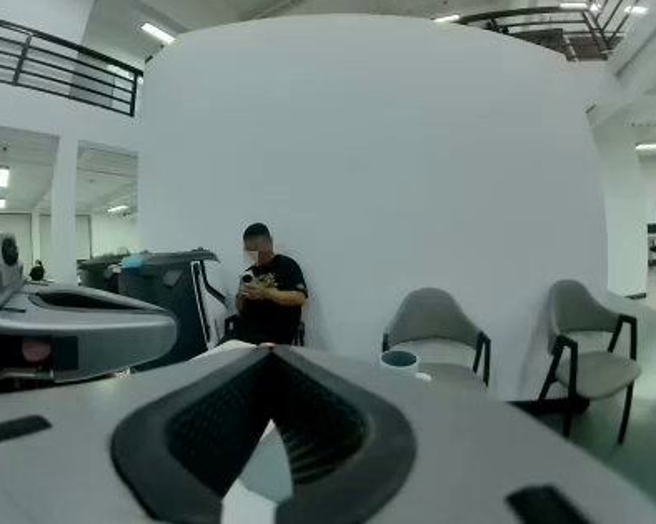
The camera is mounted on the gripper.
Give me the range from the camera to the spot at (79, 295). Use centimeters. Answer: about 12.6 centimeters
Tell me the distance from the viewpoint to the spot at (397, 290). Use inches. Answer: about 57.6 inches
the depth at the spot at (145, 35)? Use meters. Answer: about 2.965 meters
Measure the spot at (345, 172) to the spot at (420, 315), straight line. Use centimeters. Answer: about 91.2 centimeters
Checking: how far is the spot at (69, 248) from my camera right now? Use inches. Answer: about 65.5 inches
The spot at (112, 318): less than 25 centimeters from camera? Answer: yes
